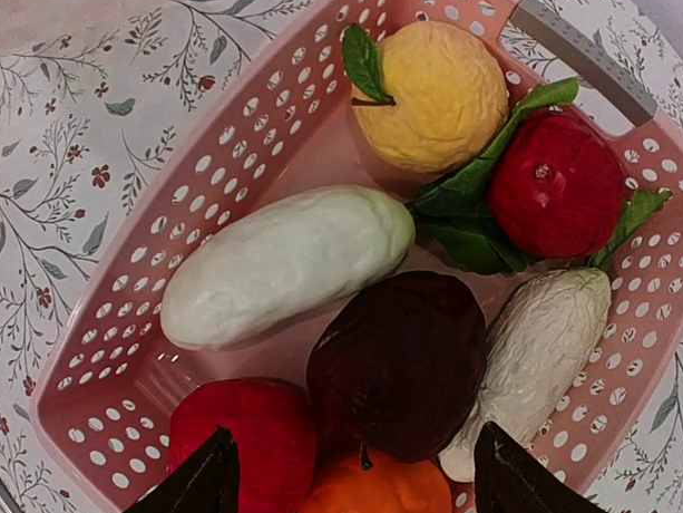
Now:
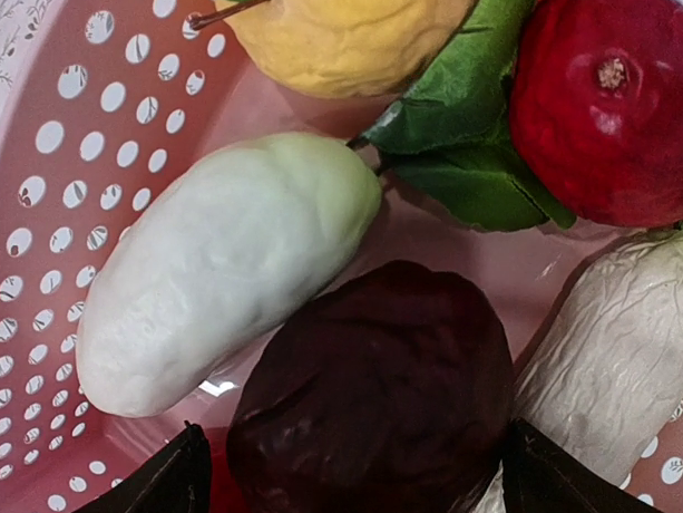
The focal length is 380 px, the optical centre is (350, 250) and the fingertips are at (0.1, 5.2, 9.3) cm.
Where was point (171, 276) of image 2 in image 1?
[296, 257]
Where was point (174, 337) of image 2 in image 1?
[284, 294]
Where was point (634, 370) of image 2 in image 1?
[547, 336]
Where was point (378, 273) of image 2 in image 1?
[408, 271]
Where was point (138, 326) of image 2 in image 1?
[258, 284]
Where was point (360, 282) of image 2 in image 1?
[399, 276]
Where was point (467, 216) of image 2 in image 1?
[458, 258]
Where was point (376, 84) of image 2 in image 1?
[424, 168]
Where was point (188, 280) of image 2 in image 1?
[308, 262]
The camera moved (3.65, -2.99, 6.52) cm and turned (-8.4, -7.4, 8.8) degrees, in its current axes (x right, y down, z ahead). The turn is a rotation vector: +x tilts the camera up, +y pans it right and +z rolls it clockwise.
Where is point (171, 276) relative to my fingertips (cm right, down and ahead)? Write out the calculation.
Match in image 1: (296, 257)
Lens distortion: too large to triangulate
Depth: about 8.4 cm
Right of the camera: about -4.3 cm
Down from the camera: about 0.6 cm
From the fingertips = (right, down, depth) - fingertips = (-4.3, 0.6, 8.4) - (0.1, 5.2, 9.3) = (-4.4, -4.6, -0.9) cm
Would the fingertips close on that exact spot? no
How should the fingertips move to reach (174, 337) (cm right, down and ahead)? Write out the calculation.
Match in image 1: (284, 294)
Lens distortion: too large to triangulate
Depth: about 8.6 cm
Right of the camera: about -4.4 cm
Down from the camera: about 2.2 cm
From the fingertips = (right, down, depth) - fingertips = (-4.4, 2.2, 8.6) - (0.1, 5.2, 9.3) = (-4.5, -3.0, -0.7) cm
Would the fingertips close on that exact spot? no
